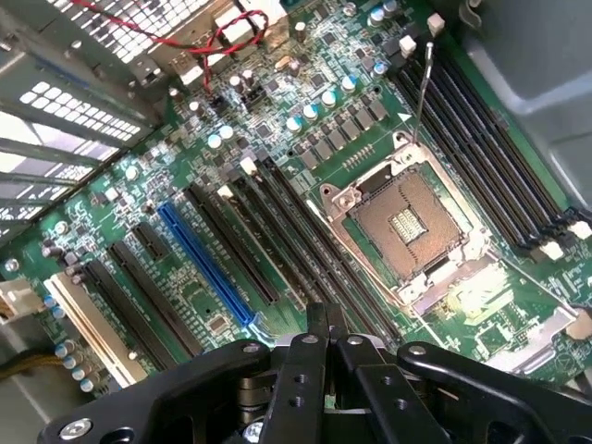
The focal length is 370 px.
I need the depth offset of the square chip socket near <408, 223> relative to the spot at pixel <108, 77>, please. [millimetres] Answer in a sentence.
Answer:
The square chip socket near <408, 223> is 43mm farther back.
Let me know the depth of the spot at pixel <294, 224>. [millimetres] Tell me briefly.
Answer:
Around 225mm.
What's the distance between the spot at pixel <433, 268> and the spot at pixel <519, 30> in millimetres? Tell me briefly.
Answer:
Roughly 136mm.
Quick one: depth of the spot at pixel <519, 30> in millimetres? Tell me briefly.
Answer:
Around 184mm.
